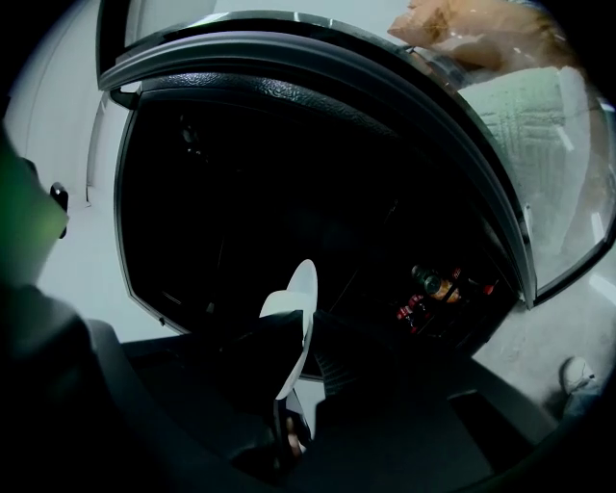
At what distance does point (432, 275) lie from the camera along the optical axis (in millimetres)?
310

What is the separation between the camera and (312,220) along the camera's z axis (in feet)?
1.311

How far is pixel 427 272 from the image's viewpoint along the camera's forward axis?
0.331 m

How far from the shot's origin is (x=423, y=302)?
0.361 meters

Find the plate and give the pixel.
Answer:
[304,281]
